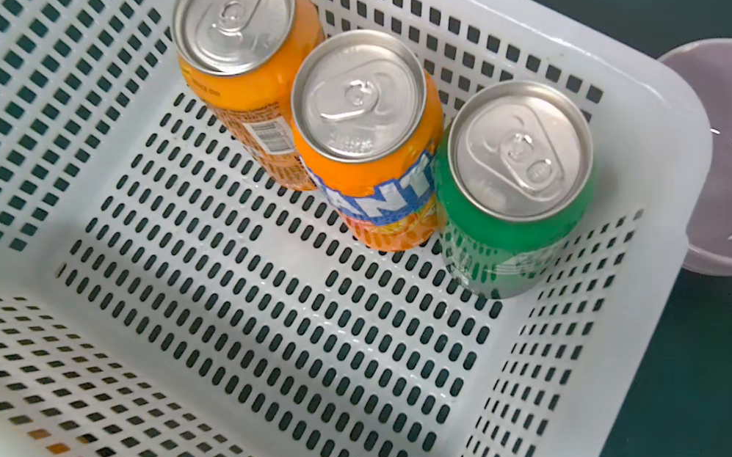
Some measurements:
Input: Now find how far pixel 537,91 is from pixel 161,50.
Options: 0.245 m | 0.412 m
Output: 0.245 m
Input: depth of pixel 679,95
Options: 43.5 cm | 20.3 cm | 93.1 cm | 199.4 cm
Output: 20.3 cm
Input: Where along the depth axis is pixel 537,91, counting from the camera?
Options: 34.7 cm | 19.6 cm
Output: 19.6 cm
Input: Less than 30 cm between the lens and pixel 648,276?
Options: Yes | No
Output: Yes
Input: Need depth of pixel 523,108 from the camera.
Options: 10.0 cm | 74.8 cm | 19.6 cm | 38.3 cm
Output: 19.6 cm
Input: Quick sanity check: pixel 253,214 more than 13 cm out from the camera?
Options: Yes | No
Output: Yes
